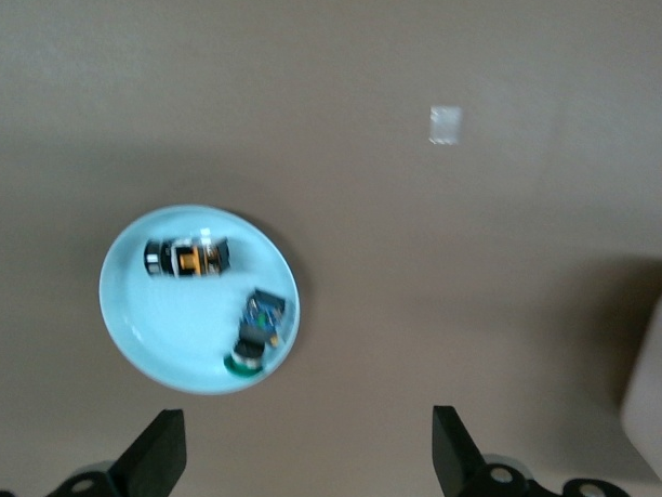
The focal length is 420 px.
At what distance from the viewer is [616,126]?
0.355 metres

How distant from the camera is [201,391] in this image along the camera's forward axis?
43.4cm

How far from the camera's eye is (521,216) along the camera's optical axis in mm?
378

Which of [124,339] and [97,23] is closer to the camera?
[97,23]

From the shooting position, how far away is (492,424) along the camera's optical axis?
43.8 cm

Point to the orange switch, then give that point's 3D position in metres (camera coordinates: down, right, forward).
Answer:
[186,257], at (0.008, -0.124, 0.362)

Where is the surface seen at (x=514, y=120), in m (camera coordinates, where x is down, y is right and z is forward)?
(-0.109, 0.157, 0.357)

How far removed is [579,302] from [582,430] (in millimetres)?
150

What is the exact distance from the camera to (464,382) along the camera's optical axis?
0.425 meters

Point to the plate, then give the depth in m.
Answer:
[151, 329], 0.413 m

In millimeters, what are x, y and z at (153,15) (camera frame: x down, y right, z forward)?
(-188, -144, 343)

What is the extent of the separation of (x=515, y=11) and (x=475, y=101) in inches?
2.87

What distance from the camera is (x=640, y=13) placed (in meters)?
0.333

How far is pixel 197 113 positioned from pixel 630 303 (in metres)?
0.440

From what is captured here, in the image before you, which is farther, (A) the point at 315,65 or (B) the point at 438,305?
(B) the point at 438,305

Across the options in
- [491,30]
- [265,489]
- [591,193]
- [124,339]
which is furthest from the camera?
[265,489]

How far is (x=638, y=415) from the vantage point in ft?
1.266

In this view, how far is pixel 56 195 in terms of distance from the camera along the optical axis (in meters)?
0.384

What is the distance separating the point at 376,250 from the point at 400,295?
0.050 meters
